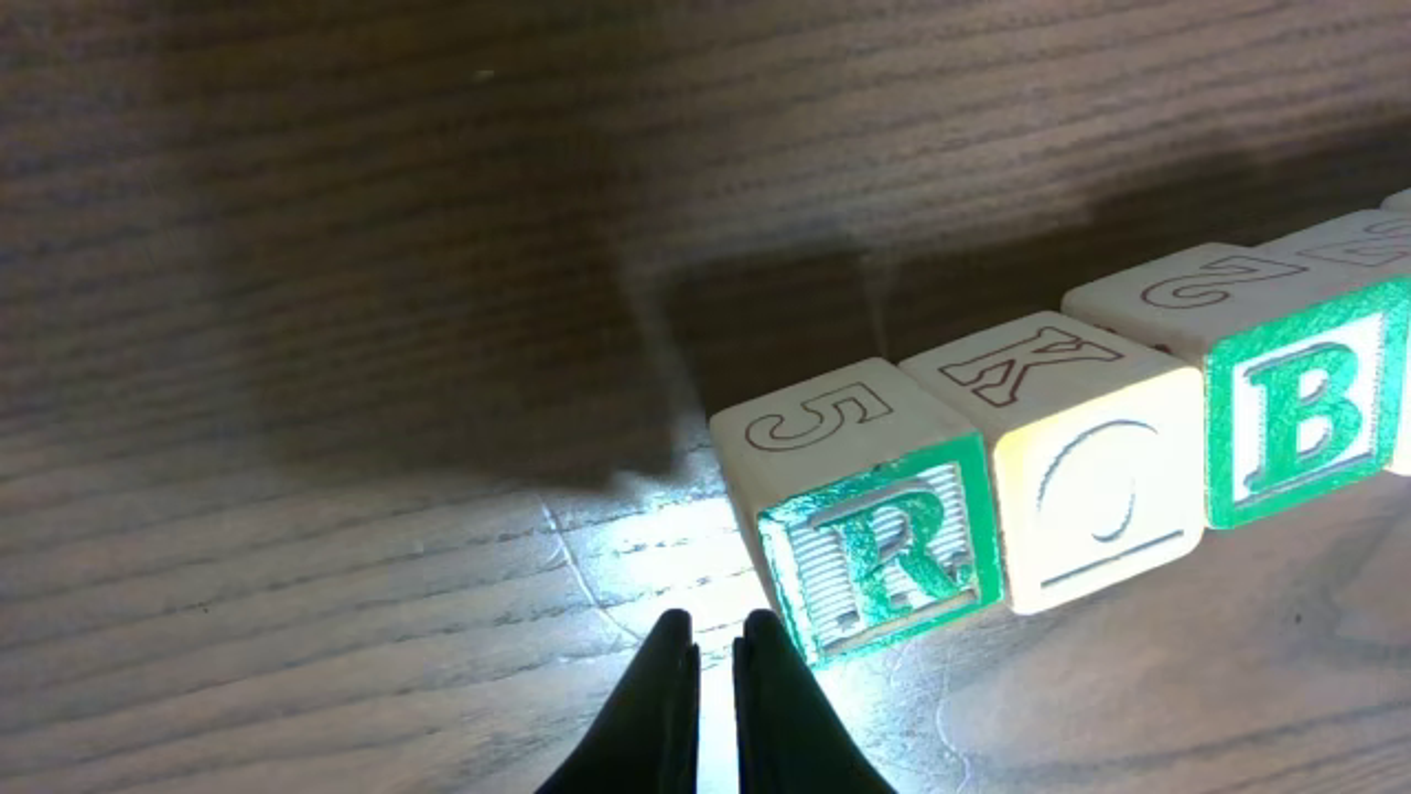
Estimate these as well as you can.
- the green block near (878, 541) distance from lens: 0.09 m
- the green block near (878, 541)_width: 0.03 m
